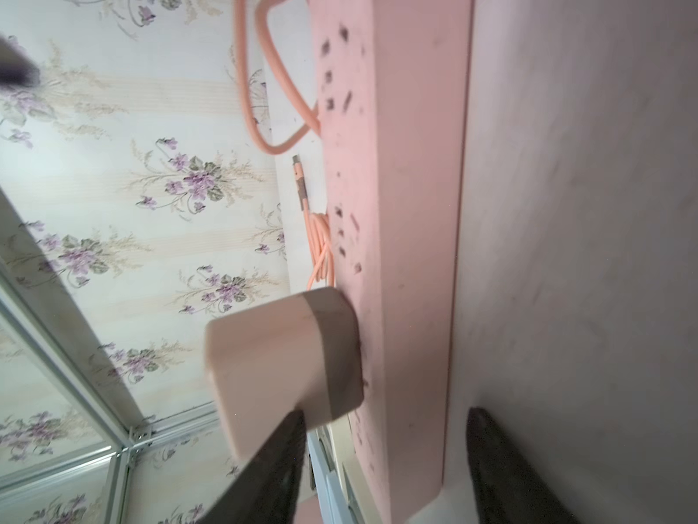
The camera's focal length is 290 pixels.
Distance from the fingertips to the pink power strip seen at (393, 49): 3.8 in.
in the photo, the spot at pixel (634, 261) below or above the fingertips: Above.
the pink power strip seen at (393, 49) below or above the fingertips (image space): Above.
